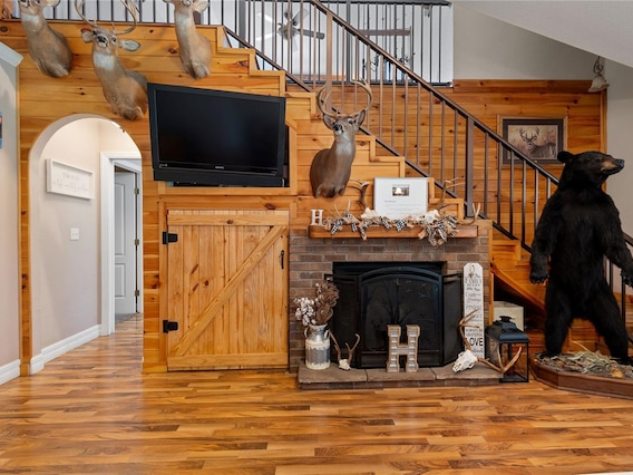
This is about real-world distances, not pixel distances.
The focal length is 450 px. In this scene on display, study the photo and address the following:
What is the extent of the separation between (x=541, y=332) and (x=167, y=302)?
3.24m

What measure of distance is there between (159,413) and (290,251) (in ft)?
4.82

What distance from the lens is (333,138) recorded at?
3.64 m

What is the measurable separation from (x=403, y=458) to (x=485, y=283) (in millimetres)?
1842

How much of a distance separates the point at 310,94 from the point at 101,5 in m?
3.90

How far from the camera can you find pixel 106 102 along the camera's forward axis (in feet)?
11.6

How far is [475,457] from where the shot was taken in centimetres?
214

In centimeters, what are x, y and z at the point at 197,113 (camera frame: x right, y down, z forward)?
(-86, -90, 324)

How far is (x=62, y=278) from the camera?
4.27 m

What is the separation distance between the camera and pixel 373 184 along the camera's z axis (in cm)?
361

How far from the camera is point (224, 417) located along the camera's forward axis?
265 centimetres

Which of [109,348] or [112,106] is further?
[109,348]

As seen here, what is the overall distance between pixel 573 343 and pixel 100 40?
14.5 ft

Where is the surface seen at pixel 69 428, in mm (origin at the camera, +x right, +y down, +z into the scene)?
(-1381, 1070, 2521)

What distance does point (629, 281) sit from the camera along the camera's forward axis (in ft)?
10.3

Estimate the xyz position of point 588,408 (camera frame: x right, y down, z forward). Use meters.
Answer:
(1.68, 1.05, 2.72)

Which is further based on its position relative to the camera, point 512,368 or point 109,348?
point 109,348

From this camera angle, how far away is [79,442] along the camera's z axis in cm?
236

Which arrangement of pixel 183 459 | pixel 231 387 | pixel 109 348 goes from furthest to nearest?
pixel 109 348 → pixel 231 387 → pixel 183 459

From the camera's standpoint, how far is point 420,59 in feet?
17.8

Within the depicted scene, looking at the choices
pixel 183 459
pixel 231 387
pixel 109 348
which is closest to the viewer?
pixel 183 459

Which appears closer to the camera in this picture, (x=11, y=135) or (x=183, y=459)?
(x=183, y=459)

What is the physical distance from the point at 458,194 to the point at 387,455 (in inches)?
133
